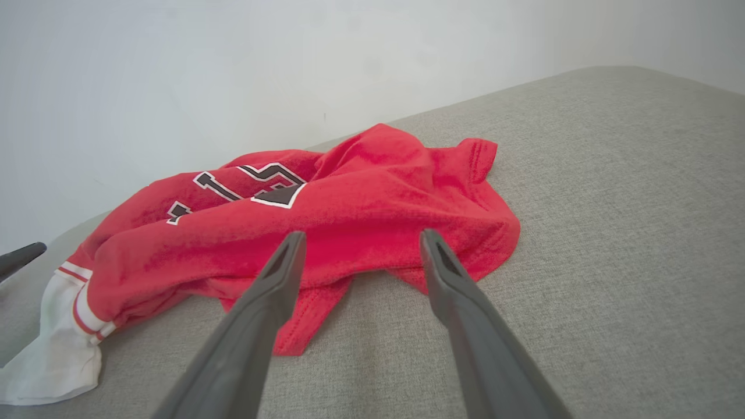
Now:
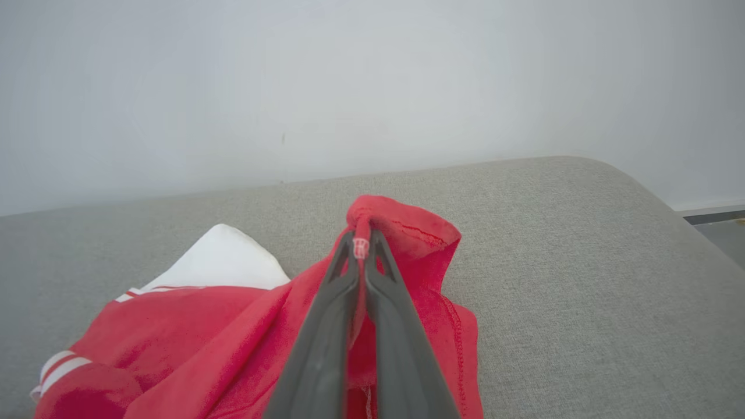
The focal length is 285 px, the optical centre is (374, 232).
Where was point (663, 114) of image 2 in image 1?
[680, 22]
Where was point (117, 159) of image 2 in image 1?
[195, 153]
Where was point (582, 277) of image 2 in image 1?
[591, 121]
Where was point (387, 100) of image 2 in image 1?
[406, 60]
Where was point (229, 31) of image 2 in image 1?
[272, 26]
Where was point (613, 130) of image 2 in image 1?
[632, 48]
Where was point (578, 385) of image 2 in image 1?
[588, 177]
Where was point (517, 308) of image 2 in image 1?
[529, 147]
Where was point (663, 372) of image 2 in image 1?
[675, 159]
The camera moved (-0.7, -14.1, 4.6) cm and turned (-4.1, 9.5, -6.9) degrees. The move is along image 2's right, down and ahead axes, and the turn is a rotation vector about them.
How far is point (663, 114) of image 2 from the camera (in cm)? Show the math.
In image 1: (680, 22)
Lens distortion: too large to triangulate
Depth by eye ≈ 50.2 cm
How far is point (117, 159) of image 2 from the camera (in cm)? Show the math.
In image 1: (195, 153)
Lens distortion: too large to triangulate
Depth by eye ≈ 49.8 cm
